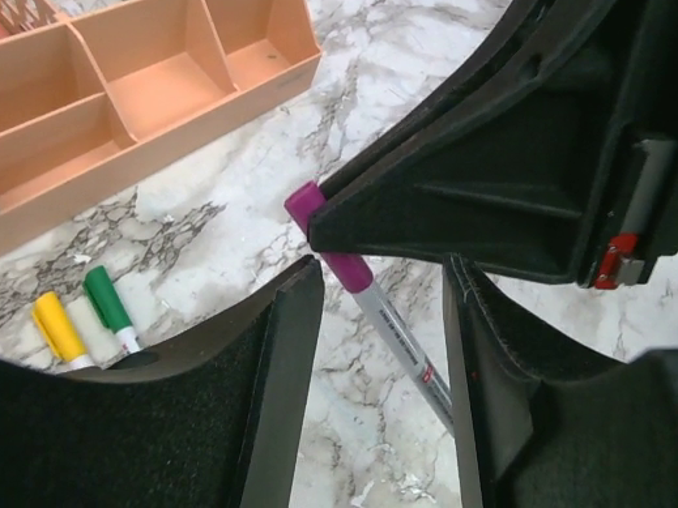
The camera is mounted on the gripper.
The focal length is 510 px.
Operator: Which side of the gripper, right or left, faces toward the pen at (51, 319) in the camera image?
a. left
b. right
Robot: a
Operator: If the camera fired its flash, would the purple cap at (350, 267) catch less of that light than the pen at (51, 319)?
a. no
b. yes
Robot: a
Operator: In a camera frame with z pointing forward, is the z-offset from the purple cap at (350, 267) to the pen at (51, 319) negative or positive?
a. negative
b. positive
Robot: b
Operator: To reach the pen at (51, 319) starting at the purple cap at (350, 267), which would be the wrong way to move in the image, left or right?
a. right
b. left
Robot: a
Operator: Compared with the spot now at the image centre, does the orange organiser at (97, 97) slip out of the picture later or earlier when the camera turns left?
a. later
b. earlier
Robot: a
